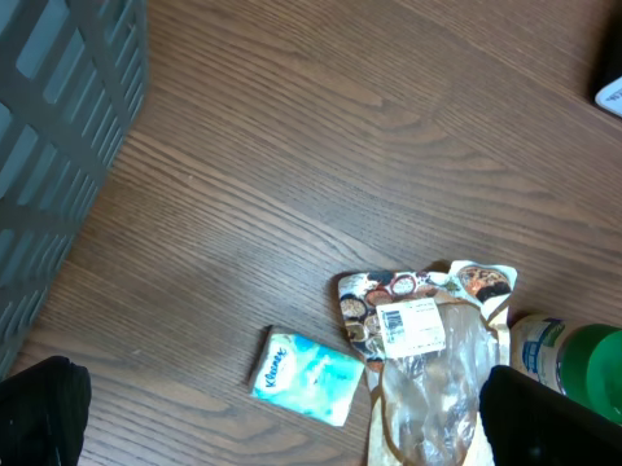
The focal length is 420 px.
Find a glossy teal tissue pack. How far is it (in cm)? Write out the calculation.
Location: (306, 376)
Opposite edges: (261, 359), (352, 396)
Span in the image = sqrt((352 - 261)^2 + (396 - 359)^2) = 98 px
Physical span: about 7.5 cm
Distance = focal length * physical span / span in the image = 420 * 7.5 / 98 = 32.1 cm
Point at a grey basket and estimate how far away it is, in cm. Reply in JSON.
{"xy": [7, 79], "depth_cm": 12.5}
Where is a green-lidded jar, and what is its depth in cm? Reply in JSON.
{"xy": [596, 361], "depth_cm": 28.8}
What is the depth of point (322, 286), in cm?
34.6
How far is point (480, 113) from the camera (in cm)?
38.1
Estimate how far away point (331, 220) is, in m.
0.351
